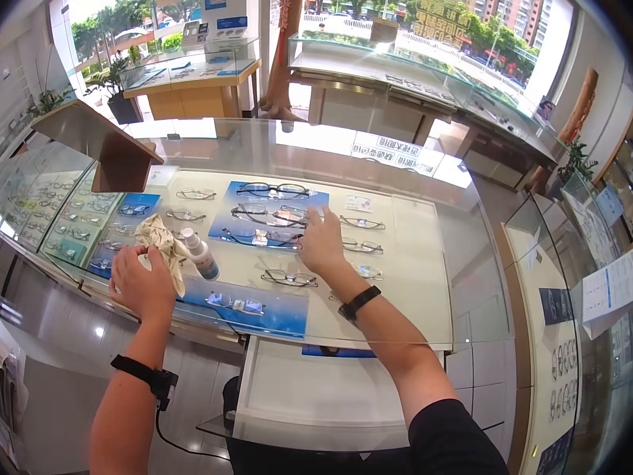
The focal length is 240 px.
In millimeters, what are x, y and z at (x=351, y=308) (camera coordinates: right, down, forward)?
(60, 122, 405)

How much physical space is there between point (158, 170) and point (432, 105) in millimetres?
1861

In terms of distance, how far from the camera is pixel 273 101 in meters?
1.949

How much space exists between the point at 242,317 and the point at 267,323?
5.7cm

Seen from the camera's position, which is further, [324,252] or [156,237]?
[324,252]

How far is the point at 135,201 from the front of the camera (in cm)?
65.0

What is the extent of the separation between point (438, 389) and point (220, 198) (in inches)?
28.72

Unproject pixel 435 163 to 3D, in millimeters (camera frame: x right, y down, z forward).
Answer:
(1533, -956, 2759)

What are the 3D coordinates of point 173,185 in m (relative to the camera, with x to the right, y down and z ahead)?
(-0.480, -0.179, 0.709)

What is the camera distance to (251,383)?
1.613ft

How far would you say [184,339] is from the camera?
3.351 ft

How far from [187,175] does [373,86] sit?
1.528 m

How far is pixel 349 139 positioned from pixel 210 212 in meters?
2.438

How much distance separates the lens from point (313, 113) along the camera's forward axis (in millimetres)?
1901

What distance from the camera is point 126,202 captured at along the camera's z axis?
64.7cm

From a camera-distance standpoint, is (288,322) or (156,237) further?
(288,322)

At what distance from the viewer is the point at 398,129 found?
185.0 centimetres

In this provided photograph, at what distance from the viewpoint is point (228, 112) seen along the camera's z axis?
1653 millimetres

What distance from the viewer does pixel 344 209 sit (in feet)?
2.422

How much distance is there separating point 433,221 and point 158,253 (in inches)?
30.85
